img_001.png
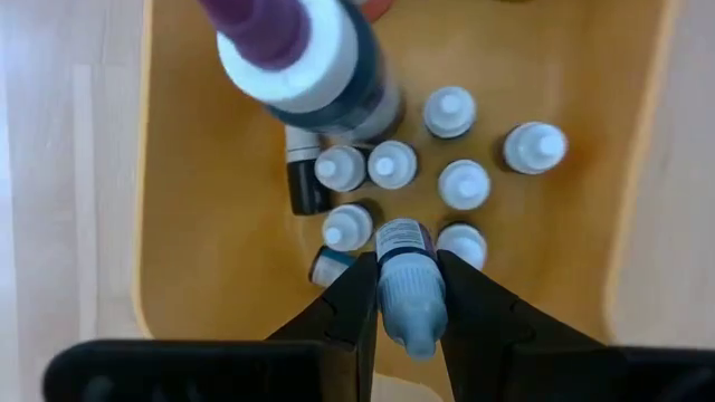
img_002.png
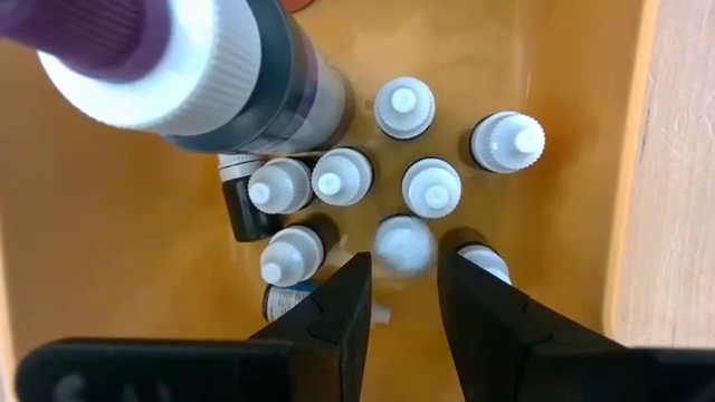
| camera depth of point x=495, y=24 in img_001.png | 16.5cm |
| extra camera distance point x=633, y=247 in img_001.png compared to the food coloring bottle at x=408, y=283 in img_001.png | 7.8cm |
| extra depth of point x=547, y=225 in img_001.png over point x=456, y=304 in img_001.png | 9.0cm |
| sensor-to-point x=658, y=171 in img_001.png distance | 15.8cm |
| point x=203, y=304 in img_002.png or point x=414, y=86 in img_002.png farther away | point x=203, y=304 in img_002.png |
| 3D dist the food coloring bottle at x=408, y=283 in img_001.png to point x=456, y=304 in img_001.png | 1.3cm |
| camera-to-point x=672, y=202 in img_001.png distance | 15.7cm |
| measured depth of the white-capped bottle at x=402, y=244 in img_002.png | 11.3cm |
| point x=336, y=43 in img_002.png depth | 14.8cm |
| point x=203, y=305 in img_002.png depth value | 13.7cm |
